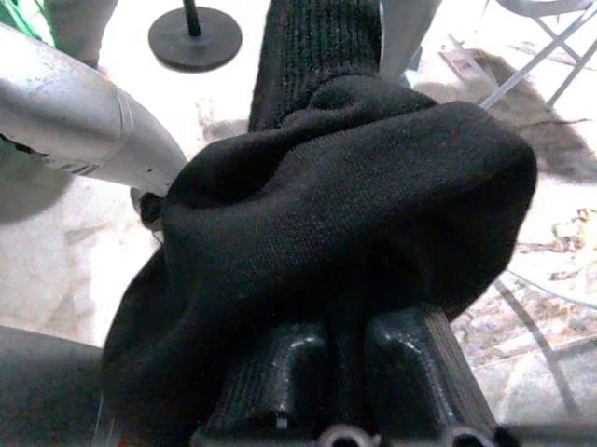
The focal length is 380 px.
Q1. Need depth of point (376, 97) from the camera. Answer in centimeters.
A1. 7.9 cm

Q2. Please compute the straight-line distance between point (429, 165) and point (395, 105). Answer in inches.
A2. 0.7 in

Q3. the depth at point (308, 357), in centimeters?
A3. 6.0 cm

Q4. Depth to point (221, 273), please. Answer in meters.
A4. 0.065 m

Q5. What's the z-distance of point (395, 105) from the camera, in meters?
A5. 0.077 m

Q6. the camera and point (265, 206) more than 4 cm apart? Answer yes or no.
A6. yes

